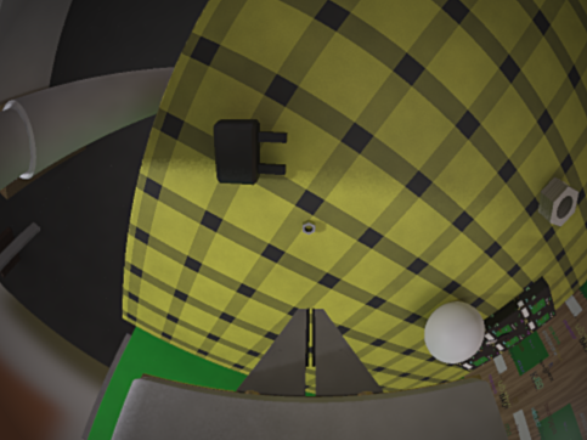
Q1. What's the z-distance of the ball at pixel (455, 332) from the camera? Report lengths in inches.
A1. 7.7 in

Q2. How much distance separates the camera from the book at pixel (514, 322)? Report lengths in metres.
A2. 0.238 m

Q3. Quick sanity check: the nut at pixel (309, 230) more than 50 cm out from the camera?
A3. No

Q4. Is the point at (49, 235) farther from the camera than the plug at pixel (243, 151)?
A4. Yes

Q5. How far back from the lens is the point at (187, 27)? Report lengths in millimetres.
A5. 786 mm

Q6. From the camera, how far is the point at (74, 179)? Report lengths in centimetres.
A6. 119.9 cm

